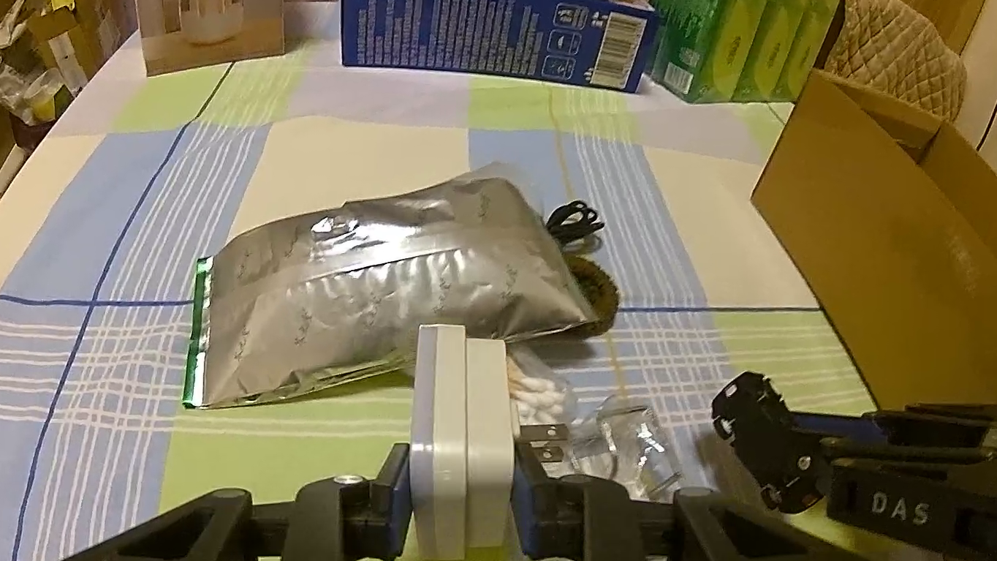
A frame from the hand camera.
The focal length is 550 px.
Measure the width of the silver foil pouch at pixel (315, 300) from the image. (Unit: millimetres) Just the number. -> 79
